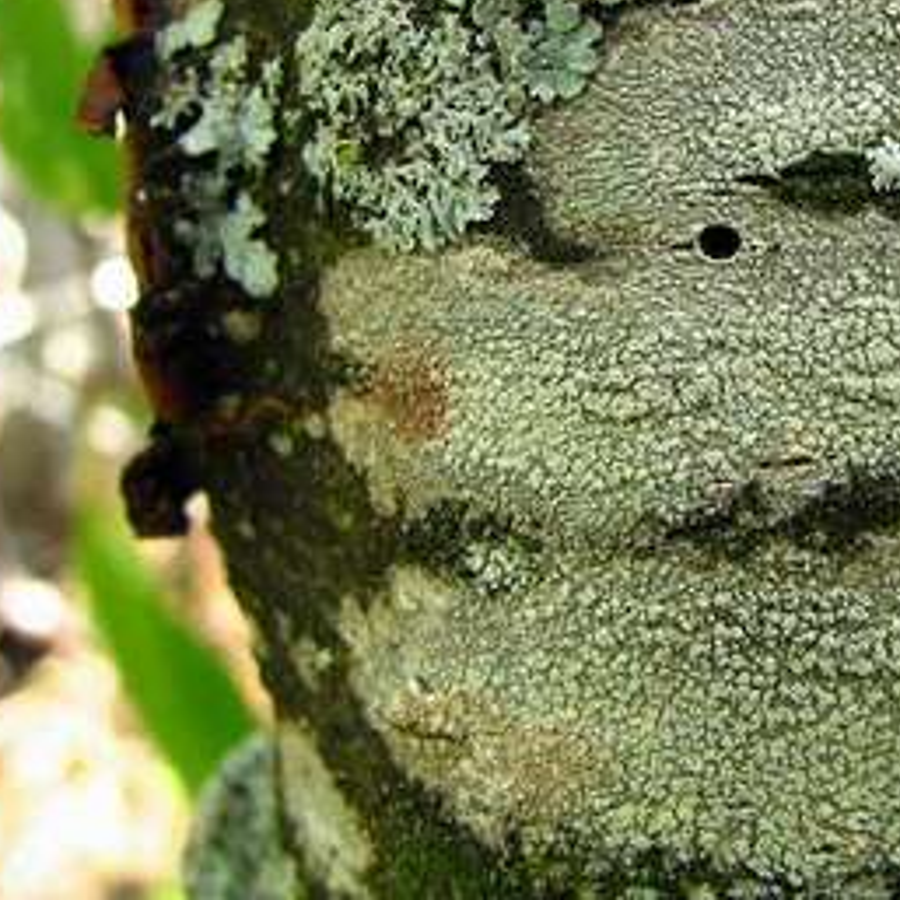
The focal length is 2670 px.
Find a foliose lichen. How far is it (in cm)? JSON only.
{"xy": [218, 145], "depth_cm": 12.3}
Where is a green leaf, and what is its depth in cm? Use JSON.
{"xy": [159, 653], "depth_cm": 22.4}
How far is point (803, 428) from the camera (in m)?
0.112
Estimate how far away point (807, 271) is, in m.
0.112
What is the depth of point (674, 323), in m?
0.113
